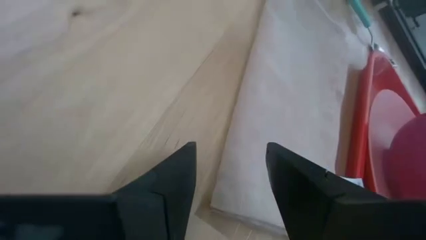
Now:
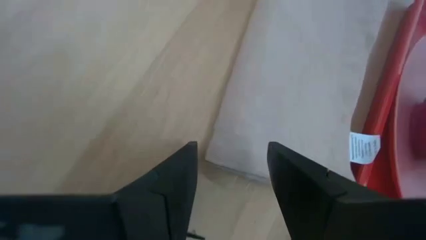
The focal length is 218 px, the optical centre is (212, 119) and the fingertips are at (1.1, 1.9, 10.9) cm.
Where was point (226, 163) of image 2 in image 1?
[229, 208]
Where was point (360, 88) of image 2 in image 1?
[337, 137]
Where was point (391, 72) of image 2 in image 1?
[360, 121]
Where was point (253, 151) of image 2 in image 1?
[255, 196]
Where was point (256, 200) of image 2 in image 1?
out of view
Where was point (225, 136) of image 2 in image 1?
[228, 182]
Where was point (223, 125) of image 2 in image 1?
[225, 169]
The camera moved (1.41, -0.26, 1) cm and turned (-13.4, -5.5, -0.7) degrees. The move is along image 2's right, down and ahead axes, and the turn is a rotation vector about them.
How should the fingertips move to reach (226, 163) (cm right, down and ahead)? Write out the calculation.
Same point in image 1: (229, 208)
Lens distortion: small
With the camera's turn undone = (229, 208) rotated by (13.4, 5.5, 0.7) degrees = (248, 154)
Disparity in x = 248 - 226 = 22 px
Pixels from centre = 248 - 212 = 36 px
Depth = (focal length * move right - pixels from centre * move ahead) / disparity = (218 * 1.41 - 36 * 1) / 22 = (307.38 - 36) / 22 = 271.38 / 22 = 12.3 cm
Right of the camera = (x - centre x) * depth / focal length = (226 - 212) * 12.3 / 218 = 0.8 cm
Down from the camera = (y - centre y) * depth / focal length = (163 - 119) * 12.3 / 218 = 2.5 cm
Offset = (right, down, depth) - fingertips = (0.8, 2.5, 12.3) - (1.1, 1.9, 10.9) = (-0.3, 0.6, 1.4) cm
Between the fingers? maybe
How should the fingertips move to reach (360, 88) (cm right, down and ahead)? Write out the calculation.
Same point in image 1: (337, 137)
Lens distortion: small
With the camera's turn undone = (337, 137) rotated by (13.4, 5.5, 0.7) degrees = (368, 87)
Disparity in x = 368 - 360 = 8 px, too small to triangulate
Depth by eye ≈ 18.5 cm
Right of the camera ≈ 12.8 cm
Down from the camera ≈ -2.7 cm
Offset = (right, down, depth) - fingertips = (12.8, -2.7, 18.5) - (1.1, 1.9, 10.9) = (11.7, -4.6, 7.6) cm
Between the fingers? no
